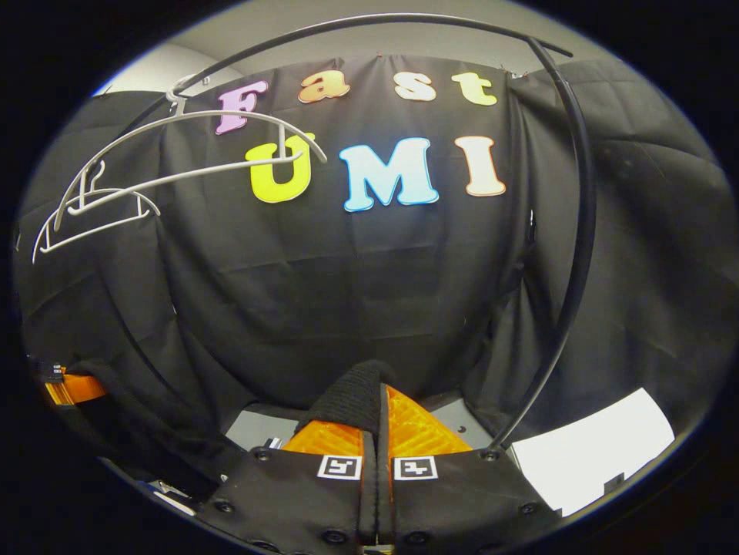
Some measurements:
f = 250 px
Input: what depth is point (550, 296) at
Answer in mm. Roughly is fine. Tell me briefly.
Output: The distance between the lens and point (550, 296) is 716 mm.
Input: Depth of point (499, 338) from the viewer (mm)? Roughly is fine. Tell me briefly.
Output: From the viewpoint of this photo, point (499, 338) is 969 mm away.
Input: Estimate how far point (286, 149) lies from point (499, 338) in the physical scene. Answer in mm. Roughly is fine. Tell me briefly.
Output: The distance separating point (499, 338) and point (286, 149) is roughly 1302 mm.
